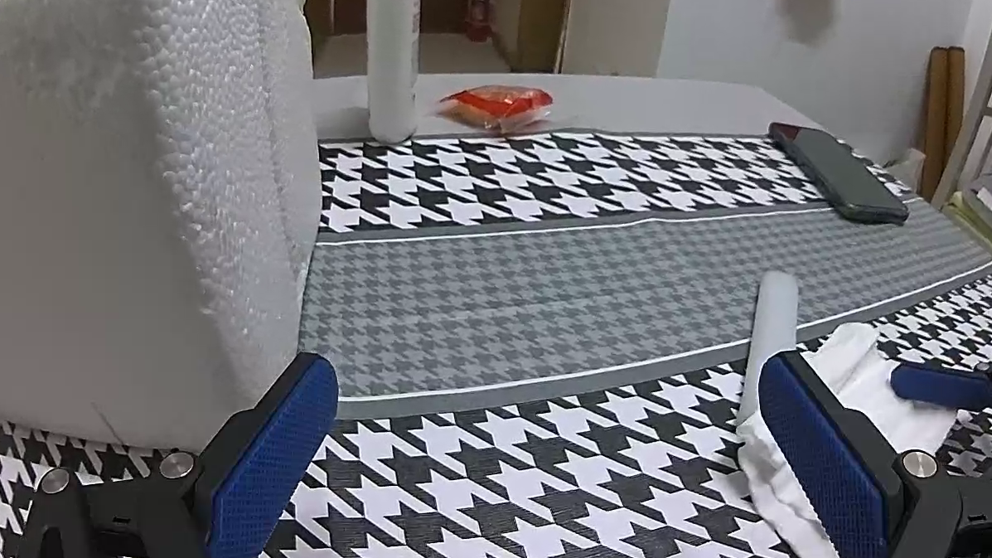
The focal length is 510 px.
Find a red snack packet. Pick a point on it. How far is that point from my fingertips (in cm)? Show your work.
Where the fingertips would meet: at (545, 340), depth ≈ 13.1 cm
Red snack packet: at (503, 110), depth ≈ 38.9 cm
Ahead = object depth − fingertip depth = 38.9 − 13.1 = 25.8 cm
Right of the fingertips ≈ -3.3 cm
Down from the fingertips ≈ -10.9 cm
Total distance = √(ahead² + right² + down²) = √(25.8² + (-3.3)² + (-10.9)²) = 28.2 cm
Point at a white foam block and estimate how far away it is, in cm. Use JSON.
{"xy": [176, 54], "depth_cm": 8.4}
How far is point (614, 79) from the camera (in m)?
0.561
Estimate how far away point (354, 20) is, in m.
3.478
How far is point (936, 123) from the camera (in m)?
1.733
